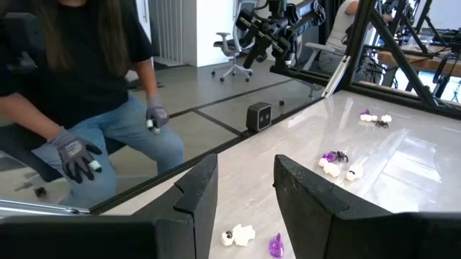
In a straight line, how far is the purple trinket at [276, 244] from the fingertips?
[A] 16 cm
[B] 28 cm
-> [A] 16 cm
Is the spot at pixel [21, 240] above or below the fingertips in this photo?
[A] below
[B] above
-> [A] below
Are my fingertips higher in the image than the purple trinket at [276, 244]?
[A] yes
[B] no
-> [A] yes
